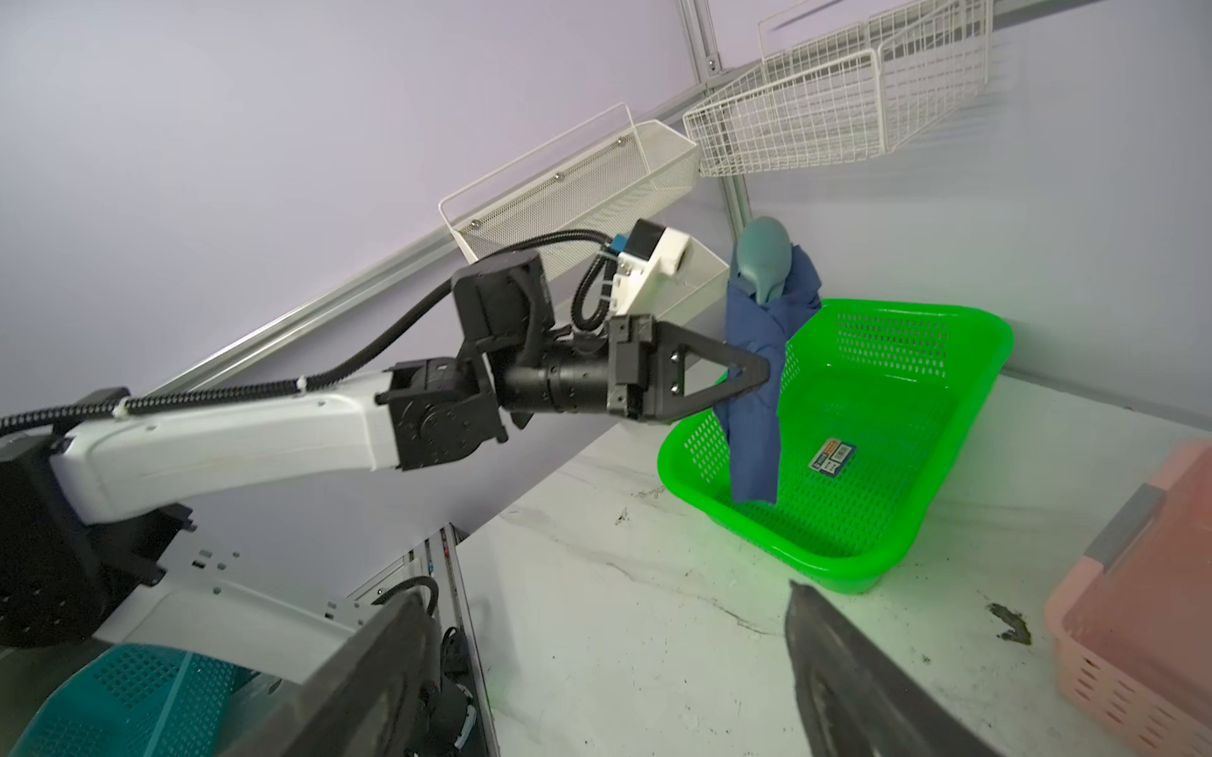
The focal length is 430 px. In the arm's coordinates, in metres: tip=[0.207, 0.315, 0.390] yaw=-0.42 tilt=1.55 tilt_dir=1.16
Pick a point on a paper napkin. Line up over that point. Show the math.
Paper napkin: at (754, 446)
Where the gripper would land: below the image
Offset right in the image ≈ 0.064 m
Offset up in the image ≈ 0.164 m
Image right, in the arm's axes = (cos(yaw), sin(yaw)) = (cos(-0.42), sin(-0.42)) = (0.913, -0.408)
Image up, in the arm's axes = (-sin(yaw), cos(yaw)) = (0.408, 0.913)
Move = offset right × image right + offset up × image up = 0.064 × (0.913, -0.408) + 0.164 × (0.408, 0.913) = (0.125, 0.124) m
Goal = tip + move = (0.207, 0.315) + (0.125, 0.124) = (0.332, 0.439) m
Distance to move = √(0.125² + 0.124²) = 0.176 m
Lined up already (within 0.02 m)? 0.176 ≥ 0.02, so no
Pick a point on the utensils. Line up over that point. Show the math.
Utensils: at (763, 255)
Where the gripper would land: below the image
Offset right in the image ≈ 0.114 m
Offset up in the image ≈ 0.237 m
Image right, in the arm's axes = (cos(yaw), sin(yaw)) = (cos(-0.42), sin(-0.42)) = (0.913, -0.408)
Image up, in the arm's axes = (-sin(yaw), cos(yaw)) = (0.408, 0.913)
Move = offset right × image right + offset up × image up = 0.114 × (0.913, -0.408) + 0.237 × (0.408, 0.913) = (0.201, 0.170) m
Goal = tip + move = (0.207, 0.315) + (0.201, 0.170) = (0.408, 0.485) m
Distance to move = √(0.201² + 0.170²) = 0.263 m
Lined up already (within 0.02 m)? 0.263 ≥ 0.02, so no
